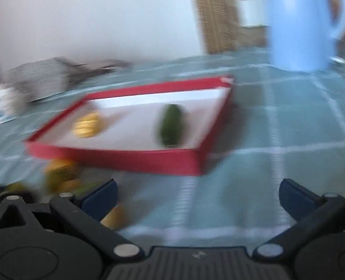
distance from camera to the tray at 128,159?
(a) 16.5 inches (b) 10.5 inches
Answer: b
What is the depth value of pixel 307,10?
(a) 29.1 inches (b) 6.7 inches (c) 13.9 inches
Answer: c
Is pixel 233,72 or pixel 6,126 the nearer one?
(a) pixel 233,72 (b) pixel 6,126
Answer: a
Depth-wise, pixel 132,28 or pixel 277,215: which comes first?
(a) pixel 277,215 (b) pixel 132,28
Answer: a
